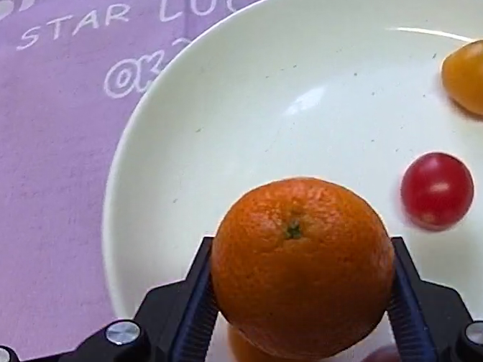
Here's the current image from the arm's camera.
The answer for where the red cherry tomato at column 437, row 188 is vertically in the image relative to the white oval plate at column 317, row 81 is down.
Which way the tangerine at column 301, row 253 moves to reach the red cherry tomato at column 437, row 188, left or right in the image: right.
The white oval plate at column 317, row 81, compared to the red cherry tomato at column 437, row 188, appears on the left side in the image.
